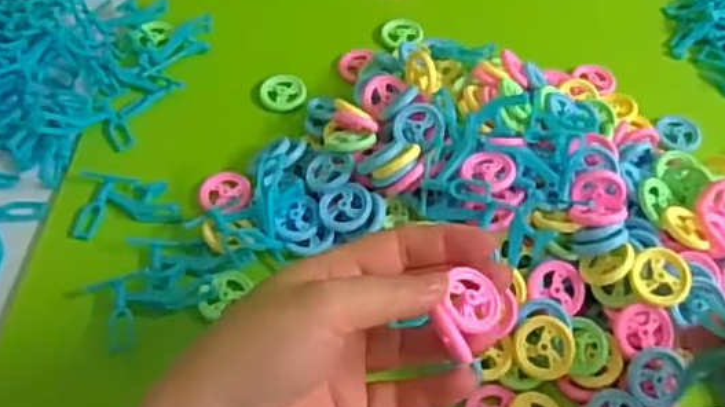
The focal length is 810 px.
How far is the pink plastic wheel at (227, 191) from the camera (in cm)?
47.4
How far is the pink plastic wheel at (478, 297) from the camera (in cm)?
35.2
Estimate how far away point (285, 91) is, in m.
0.530
